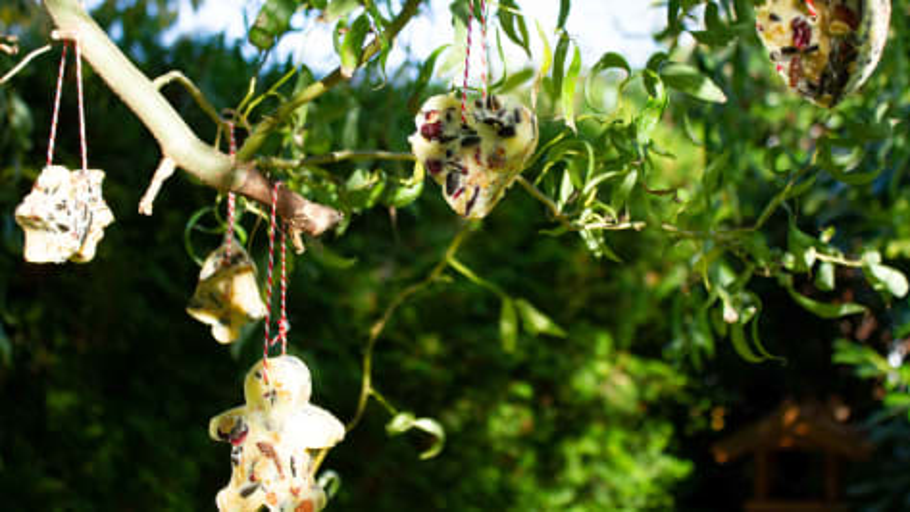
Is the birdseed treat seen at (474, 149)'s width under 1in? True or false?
false
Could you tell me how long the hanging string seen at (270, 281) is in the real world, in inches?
3.7in
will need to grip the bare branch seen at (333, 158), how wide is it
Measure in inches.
0.2in
